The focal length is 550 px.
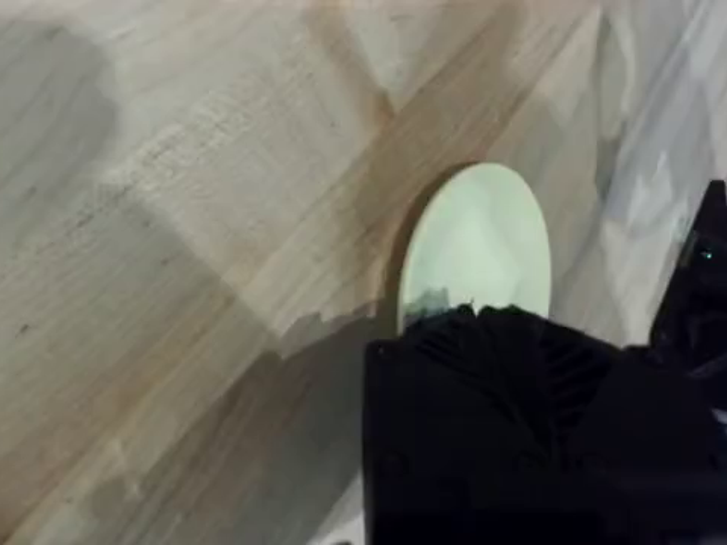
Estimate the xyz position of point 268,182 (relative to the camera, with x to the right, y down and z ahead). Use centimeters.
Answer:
(-2.8, -2.6, 16.1)

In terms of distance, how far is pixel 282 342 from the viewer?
0.17 meters

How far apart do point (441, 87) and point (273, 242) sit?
0.327 feet

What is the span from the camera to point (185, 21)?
138mm

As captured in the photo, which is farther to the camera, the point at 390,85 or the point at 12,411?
the point at 390,85

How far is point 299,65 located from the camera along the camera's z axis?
165 millimetres

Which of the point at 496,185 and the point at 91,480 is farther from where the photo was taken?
the point at 496,185

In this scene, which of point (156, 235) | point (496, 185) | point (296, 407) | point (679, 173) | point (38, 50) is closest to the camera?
point (38, 50)

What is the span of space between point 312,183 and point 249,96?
33mm

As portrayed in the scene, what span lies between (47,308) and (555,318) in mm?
256

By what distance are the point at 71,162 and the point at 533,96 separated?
0.22 metres

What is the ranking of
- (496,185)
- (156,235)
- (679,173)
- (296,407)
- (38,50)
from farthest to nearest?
(679,173) > (496,185) > (296,407) > (156,235) > (38,50)

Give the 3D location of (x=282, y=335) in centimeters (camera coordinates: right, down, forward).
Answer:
(-2.5, 1.9, 16.9)

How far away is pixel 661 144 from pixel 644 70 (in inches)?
2.54

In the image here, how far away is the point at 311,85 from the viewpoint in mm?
169

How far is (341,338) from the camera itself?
0.617 ft

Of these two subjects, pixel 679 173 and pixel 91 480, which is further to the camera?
pixel 679 173

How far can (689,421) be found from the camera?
5.55 inches

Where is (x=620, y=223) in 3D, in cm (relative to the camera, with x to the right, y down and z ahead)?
(16.7, -3.2, 36.4)

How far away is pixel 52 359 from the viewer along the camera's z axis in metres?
0.12

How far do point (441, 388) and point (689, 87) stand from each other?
0.42 meters

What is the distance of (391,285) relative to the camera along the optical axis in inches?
8.04

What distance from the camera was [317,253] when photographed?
0.18 metres
